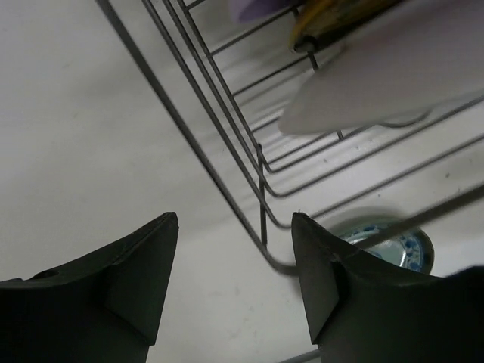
- Should a planner that only sees the left half of the picture be able to grasp the small teal patterned plate near 409,251?
- No
- If I pad the canvas so the small teal patterned plate near 409,251 ends up centred, which side needs no padding, left or right?
- Left
